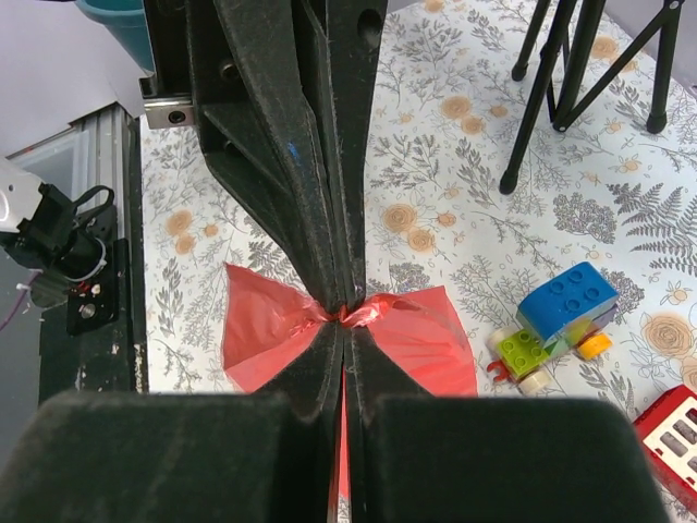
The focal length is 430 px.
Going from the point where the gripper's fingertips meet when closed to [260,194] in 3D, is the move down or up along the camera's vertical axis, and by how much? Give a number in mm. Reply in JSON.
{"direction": "up", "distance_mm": 44}

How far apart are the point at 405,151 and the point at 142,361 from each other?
414 mm

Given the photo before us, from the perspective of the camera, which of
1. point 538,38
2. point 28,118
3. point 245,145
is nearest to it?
point 245,145

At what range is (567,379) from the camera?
1.277 feet

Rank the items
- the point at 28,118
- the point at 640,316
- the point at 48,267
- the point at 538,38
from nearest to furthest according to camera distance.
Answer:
the point at 640,316 → the point at 48,267 → the point at 538,38 → the point at 28,118

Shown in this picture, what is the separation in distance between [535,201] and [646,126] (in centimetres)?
15.7

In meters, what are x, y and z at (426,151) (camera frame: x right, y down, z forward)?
(0.098, -0.145, 0.542)

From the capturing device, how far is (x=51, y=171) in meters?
0.711

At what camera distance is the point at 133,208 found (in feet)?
2.055

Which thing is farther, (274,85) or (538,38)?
(538,38)

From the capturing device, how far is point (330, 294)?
126 mm

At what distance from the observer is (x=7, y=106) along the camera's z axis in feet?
2.259

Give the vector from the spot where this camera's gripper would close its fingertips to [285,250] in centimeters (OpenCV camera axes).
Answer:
(-2.0, -2.5, -0.5)

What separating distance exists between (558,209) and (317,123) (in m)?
0.424

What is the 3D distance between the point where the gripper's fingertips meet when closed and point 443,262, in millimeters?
338

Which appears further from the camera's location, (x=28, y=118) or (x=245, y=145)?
(x=28, y=118)

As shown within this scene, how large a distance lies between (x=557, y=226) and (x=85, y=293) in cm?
58.6

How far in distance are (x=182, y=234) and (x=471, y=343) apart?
15.57 inches

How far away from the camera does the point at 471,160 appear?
0.520 m

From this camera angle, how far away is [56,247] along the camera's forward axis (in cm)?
49.5

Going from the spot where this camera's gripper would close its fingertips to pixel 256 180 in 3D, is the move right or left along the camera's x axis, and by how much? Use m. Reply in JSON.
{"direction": "left", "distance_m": 0.032}

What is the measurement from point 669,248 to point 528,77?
28.0cm

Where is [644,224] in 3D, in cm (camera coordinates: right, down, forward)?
(30.5, -4.3, 43.7)

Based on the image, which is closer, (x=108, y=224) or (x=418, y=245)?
(x=418, y=245)

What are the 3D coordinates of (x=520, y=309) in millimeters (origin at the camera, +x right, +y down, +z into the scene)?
(128, 33, 318)

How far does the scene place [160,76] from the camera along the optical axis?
0.464 feet

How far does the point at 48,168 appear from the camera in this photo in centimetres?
71.6
